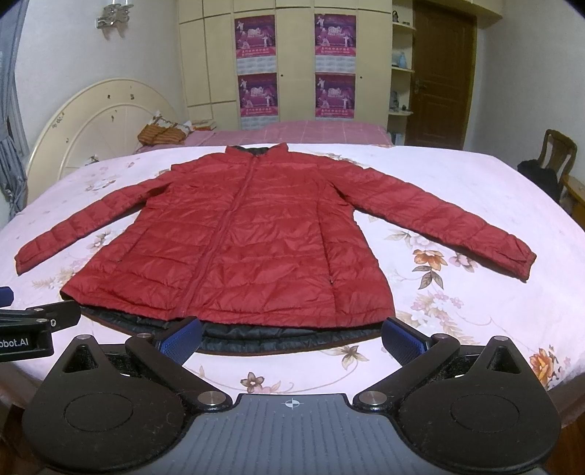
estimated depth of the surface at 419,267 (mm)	380
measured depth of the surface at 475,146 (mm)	2812
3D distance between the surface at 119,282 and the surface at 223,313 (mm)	178
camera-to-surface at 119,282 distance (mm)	340
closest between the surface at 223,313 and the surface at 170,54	surface at 223,313
